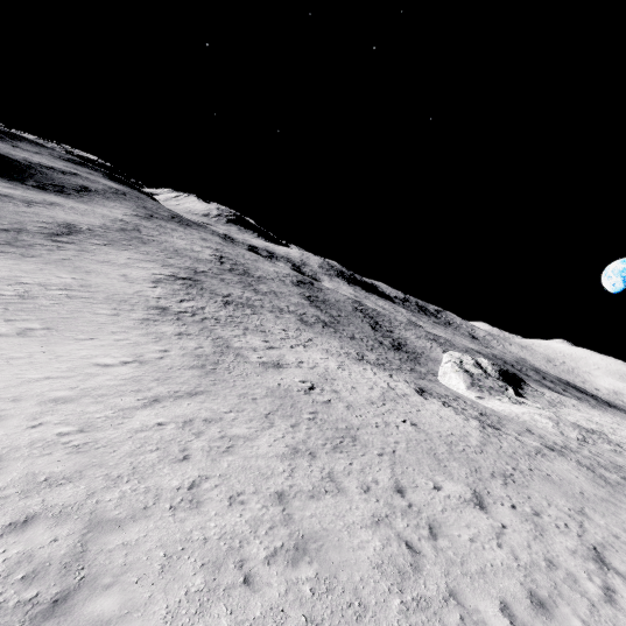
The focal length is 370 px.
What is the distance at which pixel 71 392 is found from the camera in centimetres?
1256

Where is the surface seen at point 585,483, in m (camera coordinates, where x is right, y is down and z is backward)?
(12.81, 8.00, -18.65)

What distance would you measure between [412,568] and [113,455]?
24.3 feet

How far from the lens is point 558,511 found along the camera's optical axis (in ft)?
45.5

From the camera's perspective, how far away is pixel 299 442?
13.1 metres

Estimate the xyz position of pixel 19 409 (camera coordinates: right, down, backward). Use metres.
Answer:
(-8.58, 2.82, -10.62)

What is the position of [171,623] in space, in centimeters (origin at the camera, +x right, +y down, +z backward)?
(-207, 452, -558)

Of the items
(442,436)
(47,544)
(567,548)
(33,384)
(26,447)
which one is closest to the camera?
(47,544)

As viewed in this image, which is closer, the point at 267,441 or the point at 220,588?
the point at 220,588

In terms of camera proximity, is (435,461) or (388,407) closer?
(435,461)

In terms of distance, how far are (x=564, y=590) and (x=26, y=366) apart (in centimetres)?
1812

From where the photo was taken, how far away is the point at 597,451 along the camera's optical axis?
30972 millimetres

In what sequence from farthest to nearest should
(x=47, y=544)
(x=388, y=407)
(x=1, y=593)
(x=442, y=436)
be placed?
(x=388, y=407) > (x=442, y=436) > (x=47, y=544) > (x=1, y=593)

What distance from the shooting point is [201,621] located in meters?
5.72

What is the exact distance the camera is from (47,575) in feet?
19.0

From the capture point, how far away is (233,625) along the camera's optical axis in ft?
19.0

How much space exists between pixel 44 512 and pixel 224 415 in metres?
6.89

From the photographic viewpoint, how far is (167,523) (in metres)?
7.49

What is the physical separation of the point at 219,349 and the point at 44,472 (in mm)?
16517

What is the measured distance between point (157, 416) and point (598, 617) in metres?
12.1

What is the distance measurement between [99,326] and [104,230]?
49026 mm

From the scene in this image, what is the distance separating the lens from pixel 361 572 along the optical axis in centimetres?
764

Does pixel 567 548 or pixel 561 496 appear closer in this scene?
pixel 567 548
